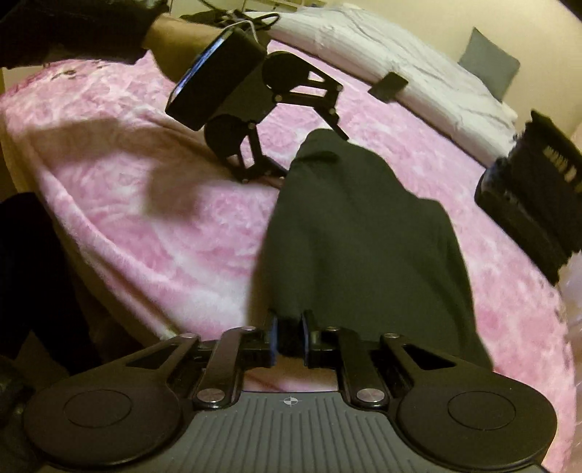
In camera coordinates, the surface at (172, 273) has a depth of 0.185 meters.
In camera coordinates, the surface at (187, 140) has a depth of 0.265 meters.
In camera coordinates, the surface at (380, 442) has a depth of 0.043 meters.
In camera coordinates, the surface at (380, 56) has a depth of 0.695 meters.
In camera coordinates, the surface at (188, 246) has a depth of 0.203 meters.
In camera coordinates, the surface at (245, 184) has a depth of 0.260 meters.
